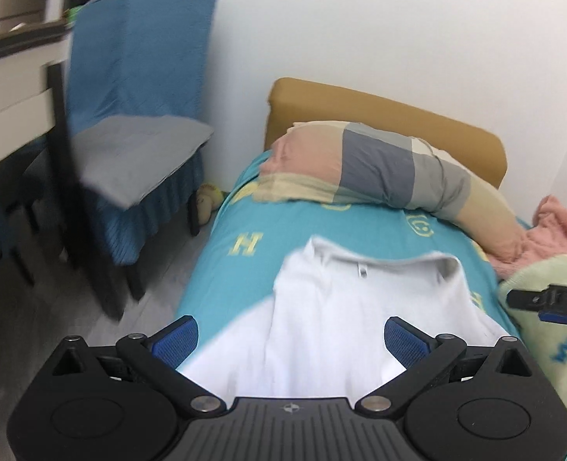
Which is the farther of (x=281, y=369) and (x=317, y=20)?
(x=317, y=20)

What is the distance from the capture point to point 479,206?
516 millimetres

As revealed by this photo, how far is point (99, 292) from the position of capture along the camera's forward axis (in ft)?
2.016

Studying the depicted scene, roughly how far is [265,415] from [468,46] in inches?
41.70

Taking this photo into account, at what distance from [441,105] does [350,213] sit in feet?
2.064

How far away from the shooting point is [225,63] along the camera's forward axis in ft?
2.813

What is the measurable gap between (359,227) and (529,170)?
925 millimetres

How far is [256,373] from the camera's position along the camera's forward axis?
0.807ft

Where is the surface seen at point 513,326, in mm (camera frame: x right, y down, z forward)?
(370, 148, 340)

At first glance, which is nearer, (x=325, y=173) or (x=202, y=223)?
(x=325, y=173)

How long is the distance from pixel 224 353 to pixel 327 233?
0.249 m

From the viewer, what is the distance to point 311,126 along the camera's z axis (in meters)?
0.572

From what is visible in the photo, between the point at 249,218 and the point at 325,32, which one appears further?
the point at 325,32

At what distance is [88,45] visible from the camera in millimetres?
745

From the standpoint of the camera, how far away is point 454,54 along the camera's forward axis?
683mm

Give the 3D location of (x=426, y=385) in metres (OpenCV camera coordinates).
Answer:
(0.038, 0.041, 0.063)

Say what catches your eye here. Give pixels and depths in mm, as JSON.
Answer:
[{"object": "teal bed sheet", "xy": [219, 286], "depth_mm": 348}, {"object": "white shirt", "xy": [352, 313], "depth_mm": 308}, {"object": "blue-covered chair", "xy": [141, 106], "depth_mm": 755}, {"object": "patchwork pillow", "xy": [371, 169], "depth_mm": 514}, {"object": "tan headboard", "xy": [387, 110], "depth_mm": 734}]

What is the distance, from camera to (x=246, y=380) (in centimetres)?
24.0
